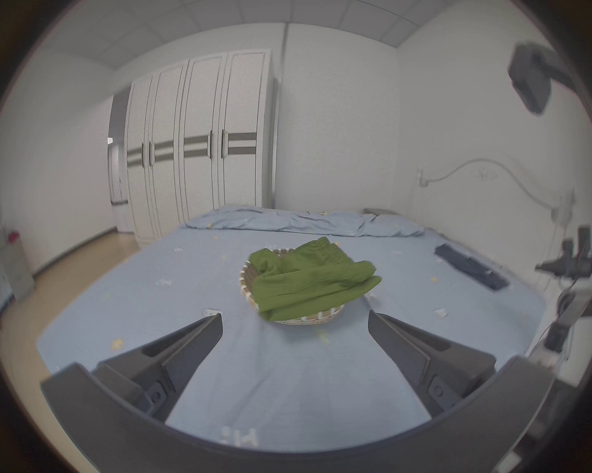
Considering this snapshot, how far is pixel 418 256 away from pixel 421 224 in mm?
931

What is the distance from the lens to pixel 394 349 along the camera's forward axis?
2.49 inches

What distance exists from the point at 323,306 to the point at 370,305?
7.77 inches

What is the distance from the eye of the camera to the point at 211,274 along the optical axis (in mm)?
470

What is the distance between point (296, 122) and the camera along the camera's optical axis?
5.131 feet

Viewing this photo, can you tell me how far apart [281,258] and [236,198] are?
3.564ft

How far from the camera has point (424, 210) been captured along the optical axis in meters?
1.271

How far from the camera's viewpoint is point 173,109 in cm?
99.9

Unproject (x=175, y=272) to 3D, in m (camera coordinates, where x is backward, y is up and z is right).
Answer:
(-0.453, -0.121, -0.401)

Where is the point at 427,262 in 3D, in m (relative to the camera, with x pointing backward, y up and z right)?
(-0.611, -0.118, 0.615)

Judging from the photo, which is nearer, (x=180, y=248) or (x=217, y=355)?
(x=217, y=355)

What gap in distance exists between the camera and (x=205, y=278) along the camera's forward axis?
448 mm

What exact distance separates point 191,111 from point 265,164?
886mm

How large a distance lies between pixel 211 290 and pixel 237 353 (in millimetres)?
213

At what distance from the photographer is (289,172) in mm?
1776

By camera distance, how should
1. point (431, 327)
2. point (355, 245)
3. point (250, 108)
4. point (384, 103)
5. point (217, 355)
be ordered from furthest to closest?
point (384, 103) → point (250, 108) → point (355, 245) → point (431, 327) → point (217, 355)

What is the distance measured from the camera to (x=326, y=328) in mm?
311

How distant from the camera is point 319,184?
1838mm

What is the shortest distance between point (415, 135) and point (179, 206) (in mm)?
2572

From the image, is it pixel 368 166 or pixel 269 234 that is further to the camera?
pixel 368 166

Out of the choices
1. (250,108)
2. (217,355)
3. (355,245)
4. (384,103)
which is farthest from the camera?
(384,103)

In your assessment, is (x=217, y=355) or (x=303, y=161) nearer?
(x=217, y=355)

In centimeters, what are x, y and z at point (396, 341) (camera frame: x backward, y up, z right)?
(-6.2, -5.2, 5.0)
